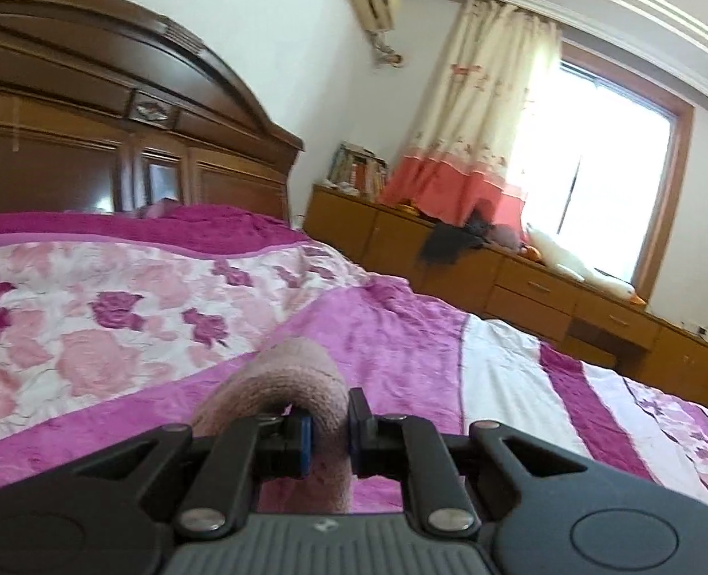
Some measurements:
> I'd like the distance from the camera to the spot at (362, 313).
The spot at (362, 313) has a depth from the camera of 1101 mm.
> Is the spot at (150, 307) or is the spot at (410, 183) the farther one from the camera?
Of the spot at (150, 307) and the spot at (410, 183), the one sitting further away is the spot at (410, 183).
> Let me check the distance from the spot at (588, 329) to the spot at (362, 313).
Going straight from the spot at (588, 329) to the spot at (362, 313) covers 1800 mm.
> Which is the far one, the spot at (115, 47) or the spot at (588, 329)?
Comparing the spot at (115, 47) with the spot at (588, 329), the object at greater depth is the spot at (588, 329).
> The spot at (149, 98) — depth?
The camera sees the spot at (149, 98) at a depth of 959 mm.
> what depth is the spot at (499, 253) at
The camera depth at the spot at (499, 253) is 2325 mm.
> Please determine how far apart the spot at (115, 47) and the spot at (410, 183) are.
A straight line from the spot at (115, 47) to the spot at (410, 183) would be 1989 mm long.
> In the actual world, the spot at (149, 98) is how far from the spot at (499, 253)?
Taking depth into account, the spot at (149, 98) and the spot at (499, 253) are 1957 mm apart.
